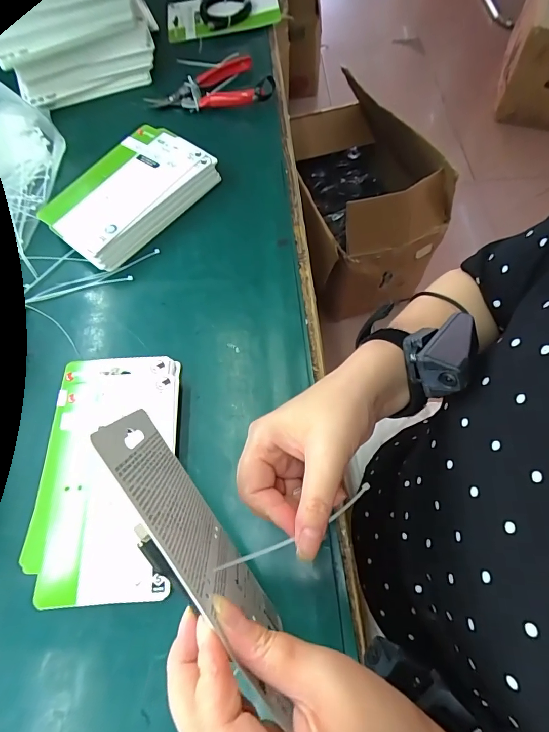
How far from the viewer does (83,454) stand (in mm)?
329

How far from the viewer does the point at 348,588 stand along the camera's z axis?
0.966 ft

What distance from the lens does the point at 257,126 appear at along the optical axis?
50.3 cm

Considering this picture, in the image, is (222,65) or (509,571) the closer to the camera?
(509,571)

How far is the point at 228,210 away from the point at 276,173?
0.077m

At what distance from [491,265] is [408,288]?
891 mm

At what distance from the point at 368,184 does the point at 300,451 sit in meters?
1.320

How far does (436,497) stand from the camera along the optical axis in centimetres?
26.8

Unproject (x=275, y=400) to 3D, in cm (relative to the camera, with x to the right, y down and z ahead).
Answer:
(0.1, 3.2, 35.9)

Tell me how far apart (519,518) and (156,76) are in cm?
67.7

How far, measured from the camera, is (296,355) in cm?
37.4

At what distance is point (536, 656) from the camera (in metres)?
0.180

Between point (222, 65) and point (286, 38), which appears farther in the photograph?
point (286, 38)

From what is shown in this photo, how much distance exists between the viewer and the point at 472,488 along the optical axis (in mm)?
234

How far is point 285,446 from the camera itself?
0.240 meters

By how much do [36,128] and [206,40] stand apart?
0.989ft

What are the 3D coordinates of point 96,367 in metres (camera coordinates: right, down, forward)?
(-0.169, 0.001, 0.369)

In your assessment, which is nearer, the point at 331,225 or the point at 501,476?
the point at 501,476

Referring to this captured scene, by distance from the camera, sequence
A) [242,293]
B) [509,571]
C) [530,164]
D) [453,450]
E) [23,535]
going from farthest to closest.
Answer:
[530,164] → [242,293] → [23,535] → [453,450] → [509,571]

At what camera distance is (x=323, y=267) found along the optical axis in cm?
110.5

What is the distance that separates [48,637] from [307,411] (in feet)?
0.844

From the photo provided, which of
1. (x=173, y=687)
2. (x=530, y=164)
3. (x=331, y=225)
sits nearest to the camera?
(x=173, y=687)

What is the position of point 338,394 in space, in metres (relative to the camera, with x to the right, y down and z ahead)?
(0.041, 0.018, 0.251)
